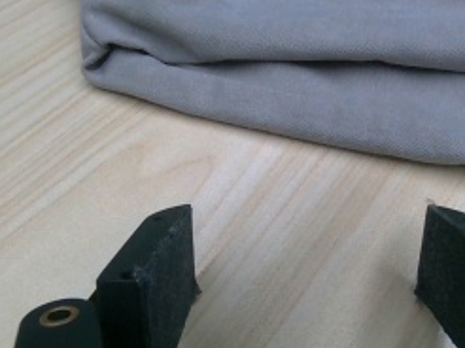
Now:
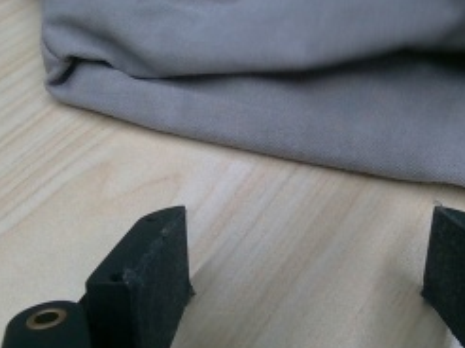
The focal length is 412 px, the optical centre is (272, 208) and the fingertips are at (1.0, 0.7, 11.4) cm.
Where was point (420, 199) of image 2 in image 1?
[446, 183]
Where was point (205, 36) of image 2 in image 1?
[245, 21]
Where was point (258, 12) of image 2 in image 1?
[288, 1]
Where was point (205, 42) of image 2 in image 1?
[246, 26]
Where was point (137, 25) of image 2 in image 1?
[176, 10]
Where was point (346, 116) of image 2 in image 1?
[373, 102]
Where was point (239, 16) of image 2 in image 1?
[271, 5]
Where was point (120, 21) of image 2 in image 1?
[159, 7]
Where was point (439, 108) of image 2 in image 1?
[464, 97]
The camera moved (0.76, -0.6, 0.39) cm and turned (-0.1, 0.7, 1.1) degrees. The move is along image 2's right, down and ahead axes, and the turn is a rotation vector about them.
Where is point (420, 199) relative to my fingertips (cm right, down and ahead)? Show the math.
In image 1: (446, 183)
Lens distortion: small
With the camera's turn undone = (446, 183) rotated by (0.1, -0.7, -1.1) degrees = (440, 179)
Disparity in x = 440 - 420 = 20 px
Pixels from centre = 440 - 272 = 168 px
Depth = (focal length * move right - pixels from centre * move ahead) / disparity = (412 * 0.76 - 168 * 0.39) / 20 = (313.12 - 65.52) / 20 = 247.6 / 20 = 12.4 cm
Right of the camera = (x - centre x) * depth / focal length = (420 - 272) * 12.4 / 412 = 4.5 cm
Down from the camera = (y - centre y) * depth / focal length = (199 - 208) * 12.4 / 412 = -0.3 cm
From the fingertips = (right, down, depth) - fingertips = (4.5, -0.3, 12.4) - (1.0, 0.7, 11.4) = (3.5, -1.0, 1.0) cm
If I closed now, would that point be between the fingertips? maybe
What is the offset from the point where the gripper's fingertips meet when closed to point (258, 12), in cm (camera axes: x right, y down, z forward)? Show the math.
In image 1: (288, 1)
Lens distortion: small
With the camera's turn undone = (288, 1) rotated by (0.1, -0.7, -1.1) degrees = (279, 0)
Disparity in x = 279 - 258 = 21 px
Pixels from centre = 279 - 272 = 7 px
Depth = (focal length * move right - pixels from centre * move ahead) / disparity = (412 * 0.76 - 7 * 0.39) / 21 = (313.12 - 2.73) / 21 = 310.39 / 21 = 14.8 cm
Right of the camera = (x - centre x) * depth / focal length = (258 - 272) * 14.8 / 412 = -0.5 cm
Down from the camera = (y - centre y) * depth / focal length = (12 - 208) * 14.8 / 412 = -7.0 cm
From the fingertips = (right, down, depth) - fingertips = (-0.5, -7.0, 14.8) - (1.0, 0.7, 11.4) = (-1.5, -7.7, 3.4) cm
If I closed now, would that point be between the fingertips? no
